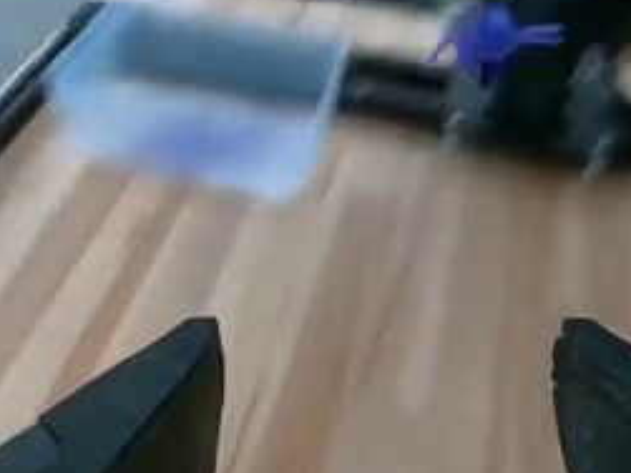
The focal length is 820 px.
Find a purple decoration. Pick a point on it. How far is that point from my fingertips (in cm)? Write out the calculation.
Where the fingertips would meet: at (397, 363), depth ≈ 11.0 cm
Purple decoration: at (486, 36), depth ≈ 22.1 cm
Ahead = object depth - fingertip depth = 22.1 - 11.0 = 11.1 cm
Right of the fingertips ≈ 3.4 cm
Down from the fingertips ≈ -6.9 cm
Straight-line distance = sqrt(ahead^2 + right^2 + down^2) = sqrt(11.1^2 + 3.4^2 + (-6.9)^2) = 13.5 cm
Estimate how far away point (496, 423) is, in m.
0.435
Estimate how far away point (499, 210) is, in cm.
56.9
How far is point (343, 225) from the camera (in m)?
0.546
